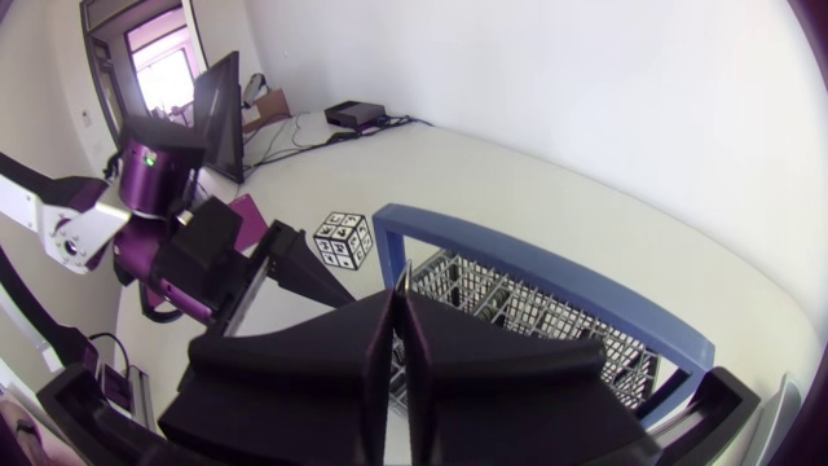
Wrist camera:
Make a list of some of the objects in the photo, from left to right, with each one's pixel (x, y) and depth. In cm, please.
black computer monitor: [216, 101], 73.9 cm
cardboard box: [271, 108], 182.1 cm
white marker cube: [344, 240], 40.1 cm
small black box: [356, 115], 88.5 cm

